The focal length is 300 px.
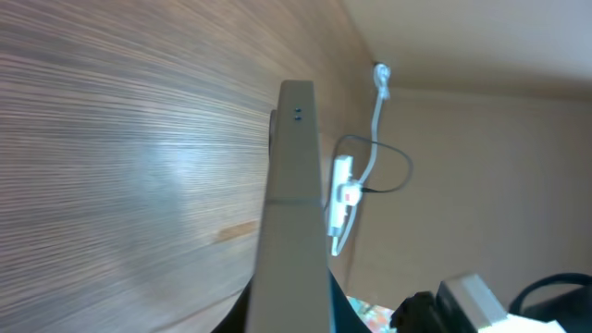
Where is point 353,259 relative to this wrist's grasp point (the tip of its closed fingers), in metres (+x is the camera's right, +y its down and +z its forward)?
(0.213, 0.309, 1.018)

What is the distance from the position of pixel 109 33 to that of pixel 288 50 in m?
0.24

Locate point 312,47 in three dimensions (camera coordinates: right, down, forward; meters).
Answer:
(0.023, -0.182, 0.455)

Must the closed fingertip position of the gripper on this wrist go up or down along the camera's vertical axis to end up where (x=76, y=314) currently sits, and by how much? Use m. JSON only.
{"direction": "down", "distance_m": 0.066}

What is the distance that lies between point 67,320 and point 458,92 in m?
1.07

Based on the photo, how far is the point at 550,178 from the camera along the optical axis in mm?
876

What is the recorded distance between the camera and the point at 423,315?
0.776 ft

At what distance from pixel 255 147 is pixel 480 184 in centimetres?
86.3

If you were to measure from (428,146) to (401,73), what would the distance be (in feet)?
0.88

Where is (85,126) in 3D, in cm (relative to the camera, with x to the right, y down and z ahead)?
(-13.1, -2.6, 18.5)

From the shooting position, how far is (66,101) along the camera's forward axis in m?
0.17

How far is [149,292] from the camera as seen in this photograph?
0.26 m

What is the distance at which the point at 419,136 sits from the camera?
3.321 ft

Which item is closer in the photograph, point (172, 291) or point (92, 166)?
point (92, 166)

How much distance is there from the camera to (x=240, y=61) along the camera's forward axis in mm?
309

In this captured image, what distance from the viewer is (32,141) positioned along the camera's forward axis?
0.16 metres

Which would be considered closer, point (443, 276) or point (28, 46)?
point (28, 46)

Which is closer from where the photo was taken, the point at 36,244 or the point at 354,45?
the point at 36,244

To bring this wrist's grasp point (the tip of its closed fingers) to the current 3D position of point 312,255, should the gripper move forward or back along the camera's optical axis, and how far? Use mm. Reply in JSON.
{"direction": "back", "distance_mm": 24}

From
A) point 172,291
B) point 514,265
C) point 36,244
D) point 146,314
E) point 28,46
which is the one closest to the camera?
point 28,46

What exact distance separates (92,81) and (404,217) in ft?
3.33

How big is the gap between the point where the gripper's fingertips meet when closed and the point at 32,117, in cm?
16.7

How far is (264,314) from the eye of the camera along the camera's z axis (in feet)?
0.20

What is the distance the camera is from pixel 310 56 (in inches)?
17.90

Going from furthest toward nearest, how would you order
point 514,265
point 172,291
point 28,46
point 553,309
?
1. point 514,265
2. point 172,291
3. point 553,309
4. point 28,46

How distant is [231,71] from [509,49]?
0.63 meters

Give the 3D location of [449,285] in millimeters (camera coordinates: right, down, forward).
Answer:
(103, 80, 202)
